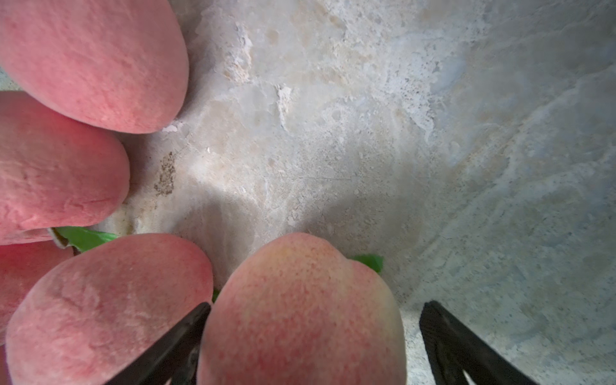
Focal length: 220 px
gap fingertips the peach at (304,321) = 2.9 cm
